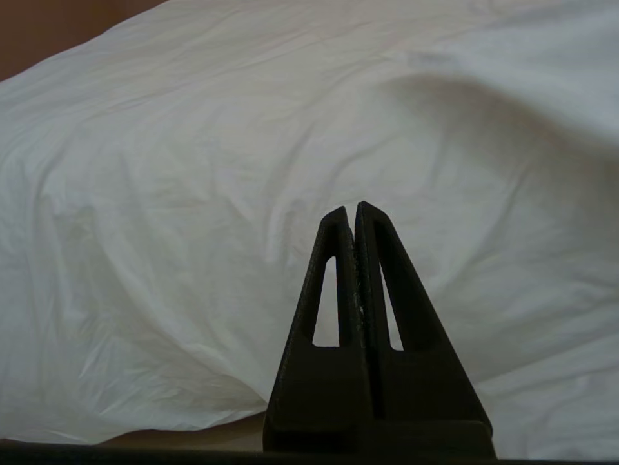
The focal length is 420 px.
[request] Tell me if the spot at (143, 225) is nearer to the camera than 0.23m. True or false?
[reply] false
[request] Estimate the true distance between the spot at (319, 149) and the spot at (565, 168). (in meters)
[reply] 0.247m
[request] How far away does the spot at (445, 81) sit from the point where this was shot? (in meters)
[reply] 0.485m
